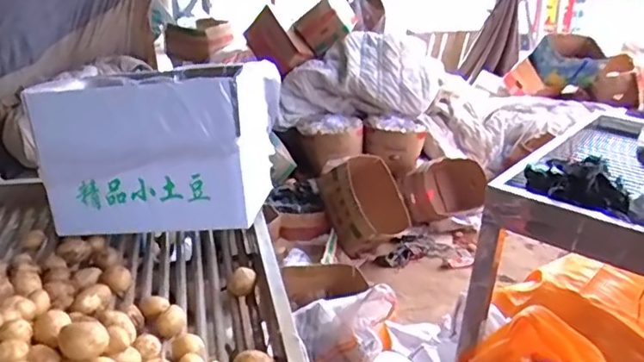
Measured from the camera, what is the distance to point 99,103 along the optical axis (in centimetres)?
102.1

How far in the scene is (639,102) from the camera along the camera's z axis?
7.766 feet

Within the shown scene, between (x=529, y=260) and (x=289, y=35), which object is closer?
(x=529, y=260)

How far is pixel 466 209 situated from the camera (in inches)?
105.37

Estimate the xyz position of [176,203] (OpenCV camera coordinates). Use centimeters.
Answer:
(-27.2, 4.3, 108.3)

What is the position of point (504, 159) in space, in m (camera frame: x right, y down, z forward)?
(0.850, -0.099, 2.698)

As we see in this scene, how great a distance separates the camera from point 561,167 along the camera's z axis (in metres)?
1.225

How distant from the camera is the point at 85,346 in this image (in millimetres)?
742

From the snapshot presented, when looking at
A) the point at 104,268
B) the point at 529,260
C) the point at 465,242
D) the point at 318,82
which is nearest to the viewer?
the point at 104,268

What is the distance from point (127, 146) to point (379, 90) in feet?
5.922

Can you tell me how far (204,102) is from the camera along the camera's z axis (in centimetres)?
100.1

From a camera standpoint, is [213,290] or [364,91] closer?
[213,290]

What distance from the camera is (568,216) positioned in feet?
3.928

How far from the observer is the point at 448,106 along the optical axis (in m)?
2.702

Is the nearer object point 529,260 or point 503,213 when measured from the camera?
point 503,213

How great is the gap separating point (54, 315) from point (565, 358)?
3.923 ft

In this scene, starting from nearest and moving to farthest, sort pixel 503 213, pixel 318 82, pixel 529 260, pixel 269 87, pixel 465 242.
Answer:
pixel 269 87
pixel 503 213
pixel 529 260
pixel 465 242
pixel 318 82

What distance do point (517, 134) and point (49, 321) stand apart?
228.6 centimetres

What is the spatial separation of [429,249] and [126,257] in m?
1.716

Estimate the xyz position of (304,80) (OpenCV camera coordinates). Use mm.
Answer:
(-88, -502, 2893)

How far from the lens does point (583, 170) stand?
1195 millimetres

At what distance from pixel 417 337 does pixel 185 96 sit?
1427mm

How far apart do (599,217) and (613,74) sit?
1.414m
